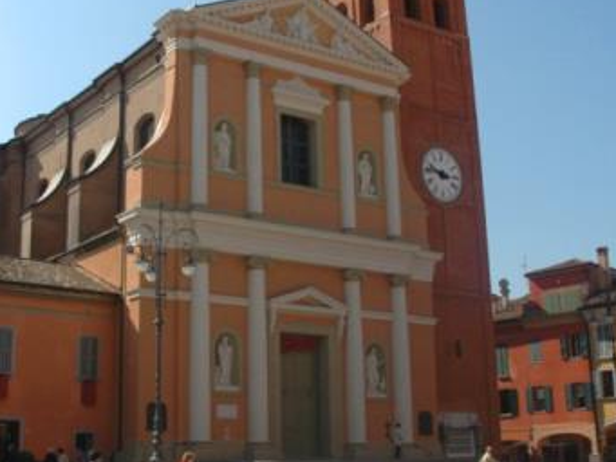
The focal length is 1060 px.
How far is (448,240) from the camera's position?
32089 mm

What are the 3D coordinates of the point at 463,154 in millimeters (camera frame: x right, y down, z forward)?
(4743, -2362, 33347)

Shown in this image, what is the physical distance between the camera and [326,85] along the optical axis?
28696mm

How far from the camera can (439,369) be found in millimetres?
30739

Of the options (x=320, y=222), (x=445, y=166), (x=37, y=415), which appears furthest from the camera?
(x=445, y=166)

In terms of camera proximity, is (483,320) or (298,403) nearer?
(298,403)

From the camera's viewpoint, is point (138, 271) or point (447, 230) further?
point (447, 230)

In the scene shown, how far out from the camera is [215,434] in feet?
79.5

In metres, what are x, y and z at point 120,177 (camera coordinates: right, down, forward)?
(-5.04, -1.44, 28.23)

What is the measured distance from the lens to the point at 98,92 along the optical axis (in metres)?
30.6

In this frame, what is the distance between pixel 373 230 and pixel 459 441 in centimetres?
673

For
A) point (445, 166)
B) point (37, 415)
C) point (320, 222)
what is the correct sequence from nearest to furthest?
point (37, 415) → point (320, 222) → point (445, 166)

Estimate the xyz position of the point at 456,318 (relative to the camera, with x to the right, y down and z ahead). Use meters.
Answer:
(4.27, 2.55, 31.49)

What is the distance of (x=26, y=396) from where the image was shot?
2286 cm

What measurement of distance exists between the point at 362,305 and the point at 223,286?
13.7 feet

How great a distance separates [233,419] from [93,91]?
1149 centimetres

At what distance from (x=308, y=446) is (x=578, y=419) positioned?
19603 mm

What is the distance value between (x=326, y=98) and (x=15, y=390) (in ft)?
37.5

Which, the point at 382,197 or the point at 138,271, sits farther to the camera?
the point at 382,197

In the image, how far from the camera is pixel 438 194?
32.4 metres

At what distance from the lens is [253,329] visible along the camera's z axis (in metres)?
25.3

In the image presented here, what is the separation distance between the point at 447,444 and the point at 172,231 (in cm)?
1071

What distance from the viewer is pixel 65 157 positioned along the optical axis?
3214 centimetres
